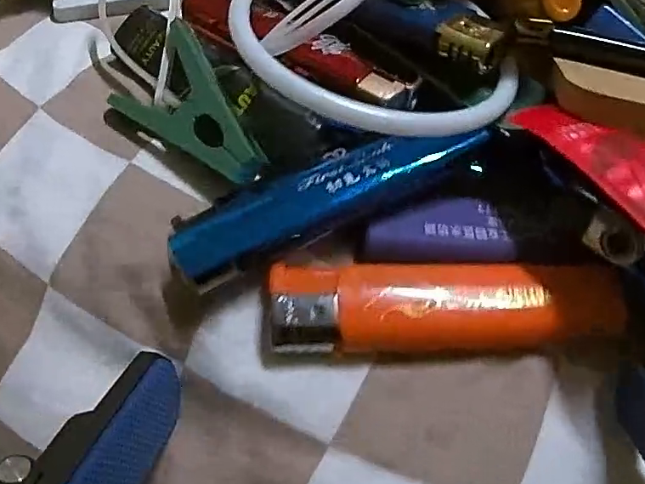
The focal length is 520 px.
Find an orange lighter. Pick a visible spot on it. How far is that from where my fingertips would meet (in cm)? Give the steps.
Where the fingertips would meet: at (393, 344), depth ~ 13.1 cm
Orange lighter: at (444, 306), depth ~ 10.9 cm
Ahead = object depth - fingertip depth = 10.9 - 13.1 = -2.2 cm
Right of the fingertips ~ 1.1 cm
Down from the fingertips ~ -1.4 cm
Straight-line distance = sqrt(ahead**2 + right**2 + down**2) = sqrt((-2.2)**2 + 1.1**2 + (-1.4)**2) = 2.8 cm
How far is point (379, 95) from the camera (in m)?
0.13
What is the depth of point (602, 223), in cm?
10.4
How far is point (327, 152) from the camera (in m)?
0.13
